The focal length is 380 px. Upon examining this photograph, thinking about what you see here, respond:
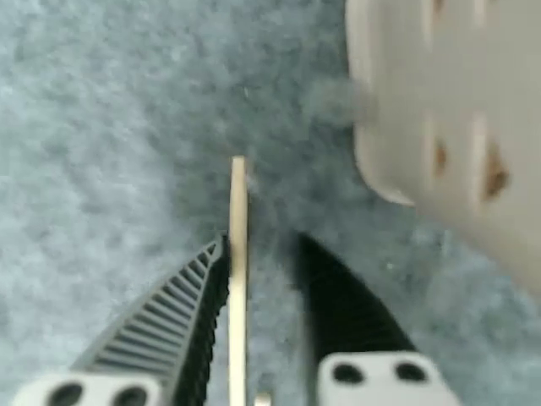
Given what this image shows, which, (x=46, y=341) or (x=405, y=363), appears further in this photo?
(x=46, y=341)

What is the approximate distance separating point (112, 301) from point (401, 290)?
0.10 metres

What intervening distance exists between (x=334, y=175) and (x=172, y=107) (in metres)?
0.05

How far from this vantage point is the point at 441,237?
11.7 cm

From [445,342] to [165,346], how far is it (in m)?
0.09

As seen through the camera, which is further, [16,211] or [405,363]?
[16,211]

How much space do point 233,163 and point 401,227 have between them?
55 mm

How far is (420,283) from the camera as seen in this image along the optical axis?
0.12m

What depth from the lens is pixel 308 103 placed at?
4.41 inches

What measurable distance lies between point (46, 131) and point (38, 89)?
1.3 centimetres

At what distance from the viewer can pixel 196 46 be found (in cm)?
11.0

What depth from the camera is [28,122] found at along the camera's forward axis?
0.12 meters

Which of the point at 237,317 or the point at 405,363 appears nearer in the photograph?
the point at 405,363

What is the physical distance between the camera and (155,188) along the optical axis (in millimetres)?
120

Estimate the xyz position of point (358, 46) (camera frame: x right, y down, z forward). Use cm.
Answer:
(2.5, -4.4, 10.6)

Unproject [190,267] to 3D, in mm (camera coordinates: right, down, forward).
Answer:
(-23, 18, 111)

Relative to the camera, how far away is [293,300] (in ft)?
0.42

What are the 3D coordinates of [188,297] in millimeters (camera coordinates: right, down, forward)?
(-21, 24, 100)

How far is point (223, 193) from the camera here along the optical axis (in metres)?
0.12

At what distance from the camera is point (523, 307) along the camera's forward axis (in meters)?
0.12

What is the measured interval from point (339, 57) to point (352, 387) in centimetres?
8.5
